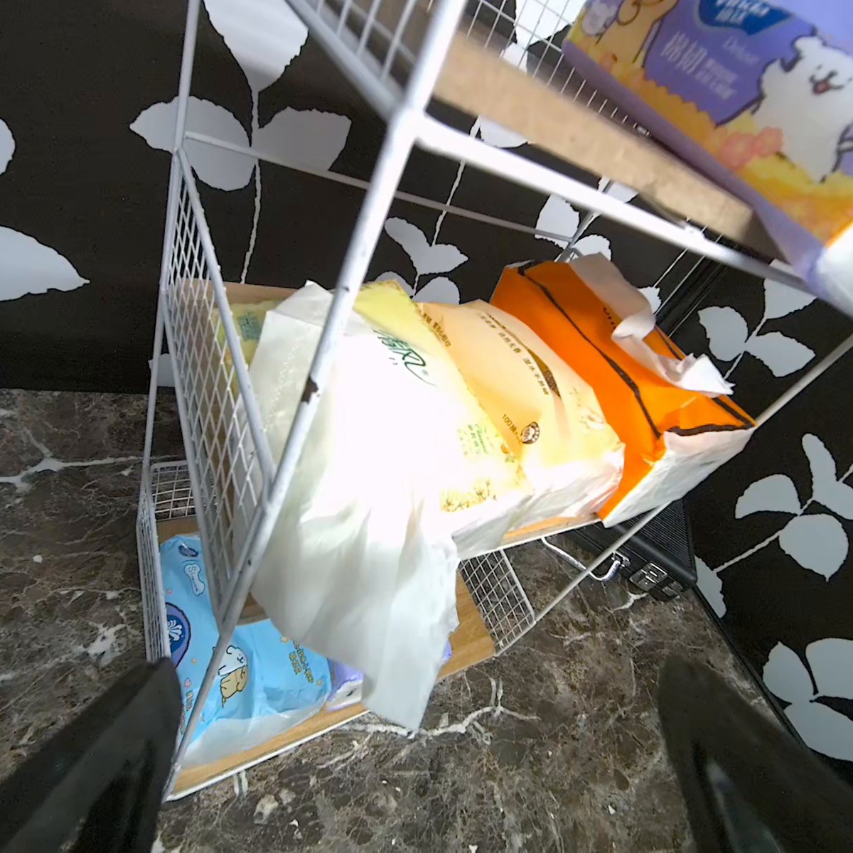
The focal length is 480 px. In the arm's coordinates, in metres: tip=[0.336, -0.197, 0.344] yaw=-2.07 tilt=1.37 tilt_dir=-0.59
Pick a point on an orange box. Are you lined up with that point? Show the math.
Orange box: pixel (684, 431)
Going straight down, the gripper lands: below the image
Offset right in the image: about 0.153 m
Offset up in the image: about 0.150 m
Image right, in the arm's axes = (cos(yaw), sin(yaw)) = (cos(-2.07), sin(-2.07)) = (-0.479, -0.878)
Image up, in the arm's axes = (-sin(yaw), cos(yaw)) = (0.878, -0.479)
Move = offset right * image right + offset up * image up = 0.153 * (-0.479, -0.878) + 0.150 * (0.878, -0.479) = (0.058, -0.206) m
New position = tip + move = (0.336, -0.197) + (0.058, -0.206) = (0.394, -0.403) m
Length of the move = sqrt(0.058^2 + (-0.206)^2) = 0.214 m
Lined up (within 0.02 m)? 0.214 >= 0.02, so no
